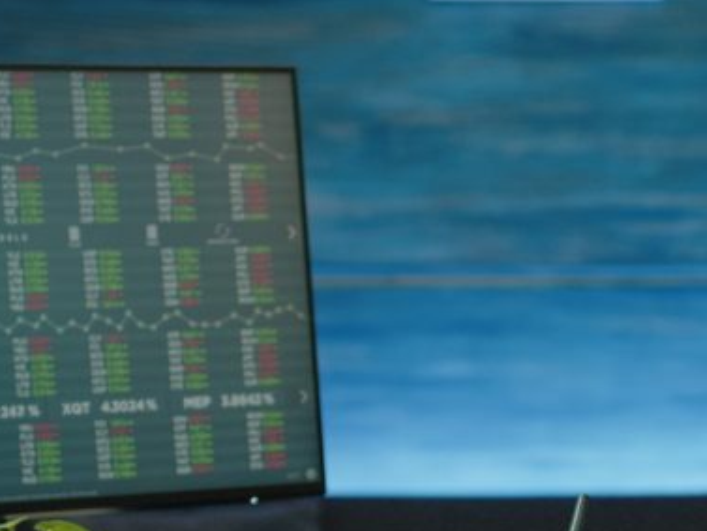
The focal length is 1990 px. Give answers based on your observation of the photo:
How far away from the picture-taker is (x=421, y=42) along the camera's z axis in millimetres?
3607

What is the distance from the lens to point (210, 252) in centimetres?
180

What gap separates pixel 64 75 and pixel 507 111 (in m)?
1.90

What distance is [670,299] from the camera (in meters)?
3.59

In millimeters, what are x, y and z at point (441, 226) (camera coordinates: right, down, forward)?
(161, -72, 3620)

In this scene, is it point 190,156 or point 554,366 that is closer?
point 190,156

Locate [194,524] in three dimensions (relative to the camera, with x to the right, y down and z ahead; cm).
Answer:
(-26, 42, 328)

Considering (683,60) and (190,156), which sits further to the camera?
(683,60)

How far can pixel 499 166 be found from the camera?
3606 mm

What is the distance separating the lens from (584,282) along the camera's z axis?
3.58 m

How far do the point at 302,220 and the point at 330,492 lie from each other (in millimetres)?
1804

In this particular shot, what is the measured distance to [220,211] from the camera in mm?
1804

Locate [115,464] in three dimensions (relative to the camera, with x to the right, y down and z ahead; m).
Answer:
(-0.21, 0.17, 1.73)

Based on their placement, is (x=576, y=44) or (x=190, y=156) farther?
(x=576, y=44)

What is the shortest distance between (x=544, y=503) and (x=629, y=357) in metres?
0.35

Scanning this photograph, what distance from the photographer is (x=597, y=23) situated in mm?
3581

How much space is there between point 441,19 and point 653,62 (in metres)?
0.39

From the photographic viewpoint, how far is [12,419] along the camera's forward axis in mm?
1701

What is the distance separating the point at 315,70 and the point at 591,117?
0.51 m

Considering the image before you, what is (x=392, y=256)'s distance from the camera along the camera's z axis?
11.9 ft

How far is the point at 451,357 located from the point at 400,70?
0.53 m
